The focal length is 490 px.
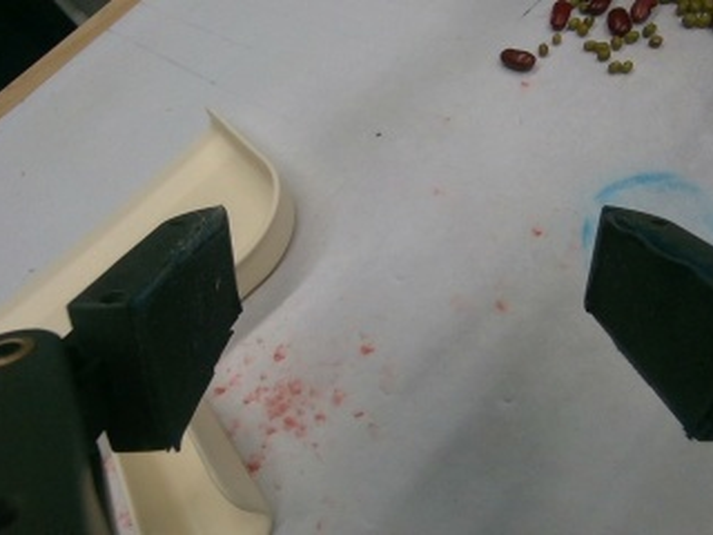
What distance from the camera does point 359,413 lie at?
5.95 inches

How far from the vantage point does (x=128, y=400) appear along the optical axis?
0.08 m

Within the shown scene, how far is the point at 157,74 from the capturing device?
1.001ft

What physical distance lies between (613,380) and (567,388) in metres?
0.01

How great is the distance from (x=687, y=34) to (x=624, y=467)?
162mm

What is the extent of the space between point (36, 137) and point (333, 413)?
11.23 inches

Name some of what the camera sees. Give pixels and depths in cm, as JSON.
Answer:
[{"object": "dustpan", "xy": [239, 201], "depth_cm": 21.6}]

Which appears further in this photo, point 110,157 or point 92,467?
point 110,157

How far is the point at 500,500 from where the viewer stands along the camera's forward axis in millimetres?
125

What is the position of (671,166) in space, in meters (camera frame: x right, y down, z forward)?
(0.104, -0.034, 0.153)

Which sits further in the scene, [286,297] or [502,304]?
[286,297]

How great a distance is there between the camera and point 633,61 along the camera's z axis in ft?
0.59

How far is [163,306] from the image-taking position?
8.0 centimetres

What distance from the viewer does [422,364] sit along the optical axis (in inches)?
5.96

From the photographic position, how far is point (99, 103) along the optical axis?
1.024 ft

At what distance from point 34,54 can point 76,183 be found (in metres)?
1.57

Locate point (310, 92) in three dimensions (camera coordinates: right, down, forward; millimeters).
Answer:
(-22, -86, 241)

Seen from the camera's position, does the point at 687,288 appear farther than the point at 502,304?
No
